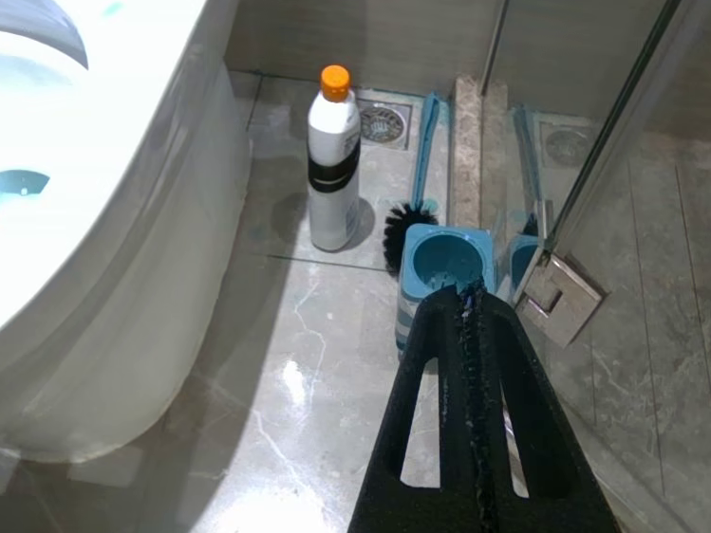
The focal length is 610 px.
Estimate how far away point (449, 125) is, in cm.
98.4
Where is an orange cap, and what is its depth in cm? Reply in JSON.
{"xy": [335, 77], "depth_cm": 67.0}
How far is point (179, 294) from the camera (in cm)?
70.0
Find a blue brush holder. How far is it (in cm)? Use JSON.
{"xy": [449, 252], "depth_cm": 71.9}
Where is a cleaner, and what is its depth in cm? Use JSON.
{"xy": [335, 124], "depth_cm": 69.4}
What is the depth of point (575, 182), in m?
0.45
